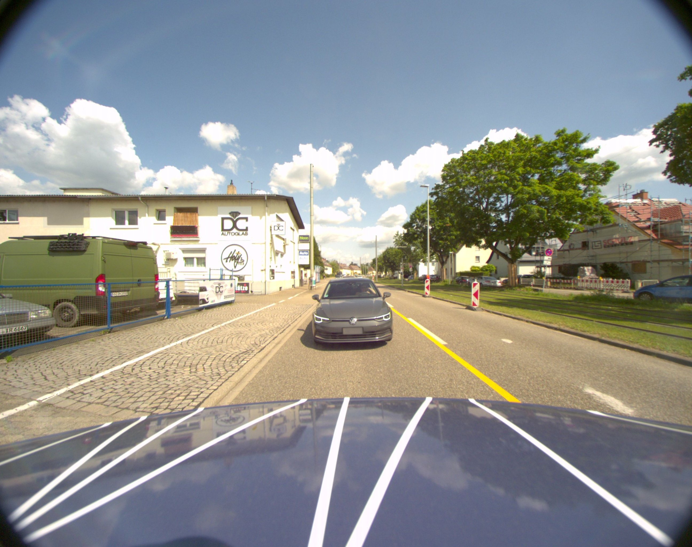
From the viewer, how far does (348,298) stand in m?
7.96

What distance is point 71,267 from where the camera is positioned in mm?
6599

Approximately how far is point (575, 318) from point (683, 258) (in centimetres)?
2549

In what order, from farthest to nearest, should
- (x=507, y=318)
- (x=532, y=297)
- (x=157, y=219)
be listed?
(x=157, y=219)
(x=532, y=297)
(x=507, y=318)

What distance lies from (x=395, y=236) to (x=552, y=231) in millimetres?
35048

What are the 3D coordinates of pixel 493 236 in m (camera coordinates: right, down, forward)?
(13.62, -3.66, 22.64)

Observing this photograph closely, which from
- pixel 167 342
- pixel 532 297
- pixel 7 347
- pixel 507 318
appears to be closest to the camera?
pixel 7 347

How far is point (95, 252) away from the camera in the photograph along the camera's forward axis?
263 inches

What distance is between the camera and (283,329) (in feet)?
24.3

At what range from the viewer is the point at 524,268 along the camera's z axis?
1632 inches

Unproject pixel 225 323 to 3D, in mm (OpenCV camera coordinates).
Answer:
(-4074, 1587, 8125)

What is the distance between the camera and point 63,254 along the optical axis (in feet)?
21.5

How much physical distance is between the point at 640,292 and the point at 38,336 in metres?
23.2

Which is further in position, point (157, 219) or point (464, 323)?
point (157, 219)

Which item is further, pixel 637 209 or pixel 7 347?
pixel 637 209

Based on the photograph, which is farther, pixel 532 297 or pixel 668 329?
pixel 532 297

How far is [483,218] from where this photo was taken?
22.1 metres

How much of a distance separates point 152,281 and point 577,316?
16.0 metres

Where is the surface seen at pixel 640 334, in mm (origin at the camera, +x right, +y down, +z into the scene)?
(7899, 1565, 6548)

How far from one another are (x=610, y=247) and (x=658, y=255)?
3609 millimetres

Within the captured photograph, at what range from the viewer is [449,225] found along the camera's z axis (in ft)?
117

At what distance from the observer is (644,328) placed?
7443 millimetres

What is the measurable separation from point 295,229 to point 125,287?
1996 cm
